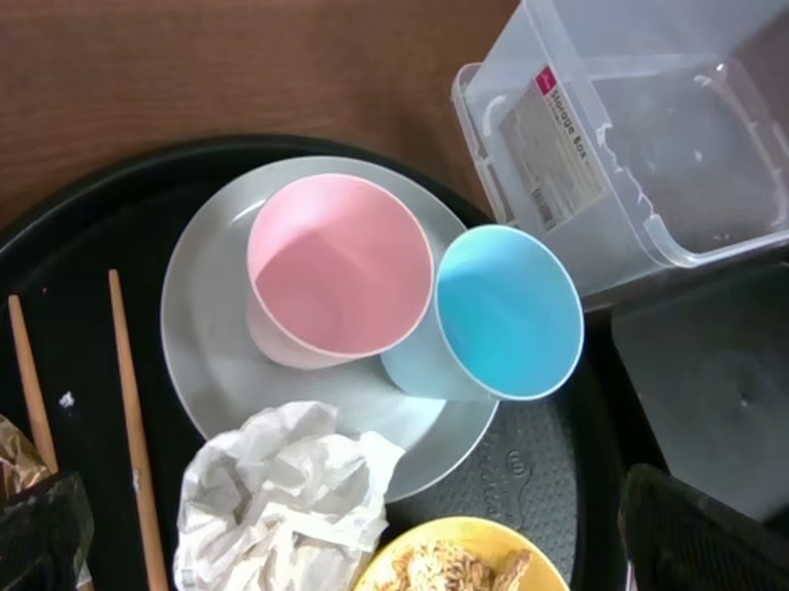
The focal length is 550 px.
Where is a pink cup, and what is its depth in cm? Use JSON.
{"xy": [315, 325], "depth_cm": 28.7}
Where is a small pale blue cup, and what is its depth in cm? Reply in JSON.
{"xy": [490, 347], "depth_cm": 26.5}
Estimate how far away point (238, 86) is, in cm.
33.6
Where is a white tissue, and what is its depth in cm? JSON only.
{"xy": [285, 482], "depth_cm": 21.8}
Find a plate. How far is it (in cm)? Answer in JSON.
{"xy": [229, 384], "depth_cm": 26.9}
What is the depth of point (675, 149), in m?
0.446
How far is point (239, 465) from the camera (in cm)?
22.2
